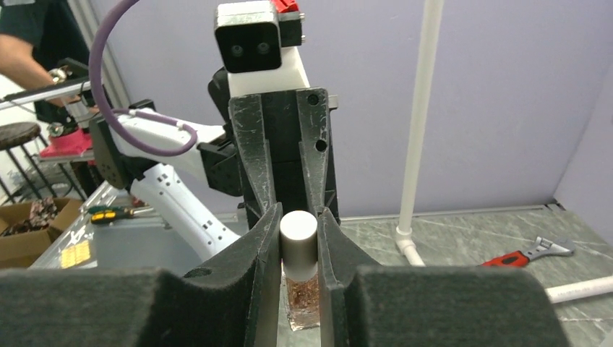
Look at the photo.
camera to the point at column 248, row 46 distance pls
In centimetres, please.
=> 20.6 centimetres, roughly.
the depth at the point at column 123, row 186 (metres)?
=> The depth is 0.480 metres.
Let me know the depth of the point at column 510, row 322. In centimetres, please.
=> It's about 2.9 centimetres away.
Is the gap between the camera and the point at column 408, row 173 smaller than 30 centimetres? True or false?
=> false
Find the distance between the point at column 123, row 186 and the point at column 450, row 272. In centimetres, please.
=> ~54.2 centimetres
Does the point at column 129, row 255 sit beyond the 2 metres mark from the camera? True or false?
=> false
